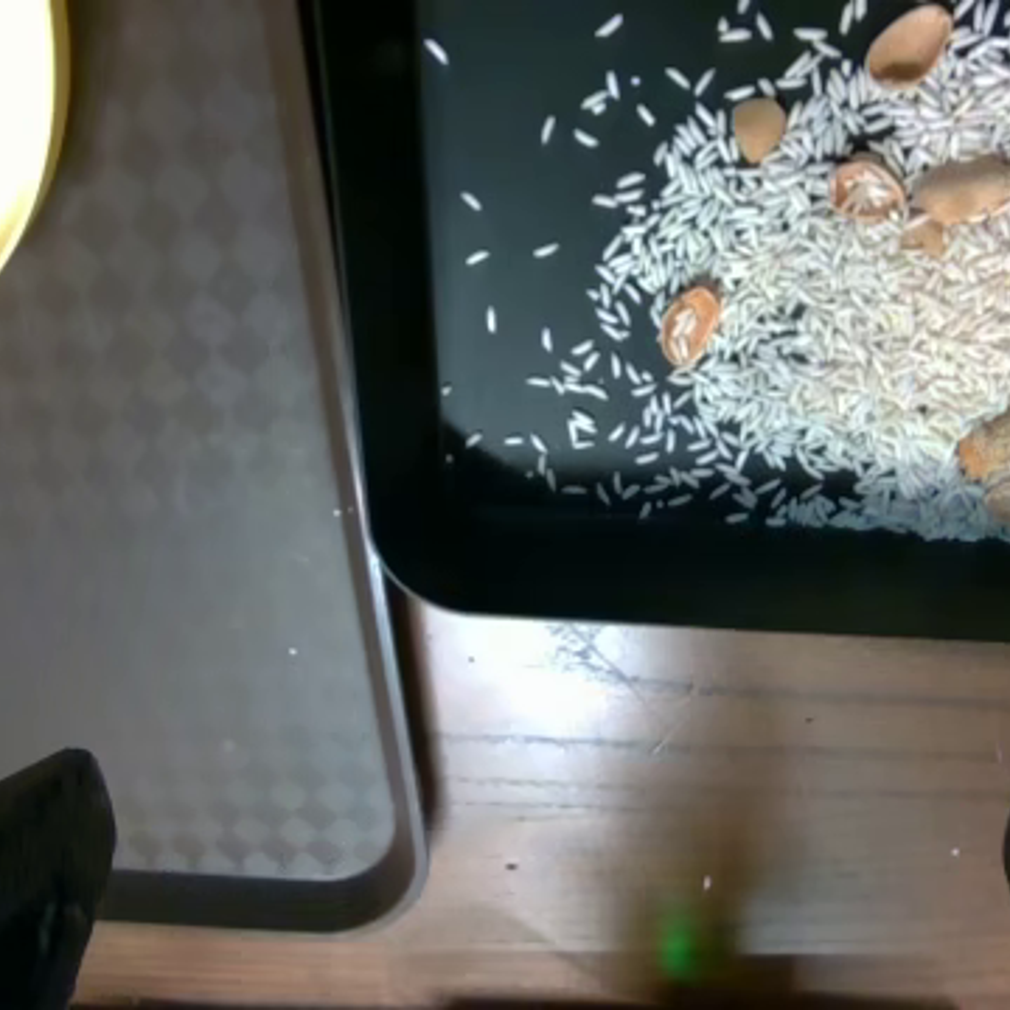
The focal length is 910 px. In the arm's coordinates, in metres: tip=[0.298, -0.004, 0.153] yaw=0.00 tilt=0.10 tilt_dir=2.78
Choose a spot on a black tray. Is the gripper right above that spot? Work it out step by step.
Black tray: pixel (503, 548)
Spot straight below the gripper: (609, 400)
Error right in the image ≈ -0.028 m
Error up in the image ≈ -0.042 m
Image right, in the arm's axes = (cos(yaw), sin(yaw)) = (cos(0.00), sin(0.00)) = (1.000, 0.000)
Image up, in the arm's axes = (-sin(yaw), cos(yaw)) = (0.000, 1.000)
Move = error right × image right + error up × image up = -0.028 × (1.000, 0.000) + (-0.042) × (0.000, 1.000) = (-0.028, -0.042) m
New position = tip + move = (0.298, -0.004) + (-0.028, -0.042) = (0.270, -0.046) m
Length of the move = √((-0.028)² + (-0.042)²) = 0.050 m
Lined up (within 0.02 m)? 0.050 ≥ 0.02, so no
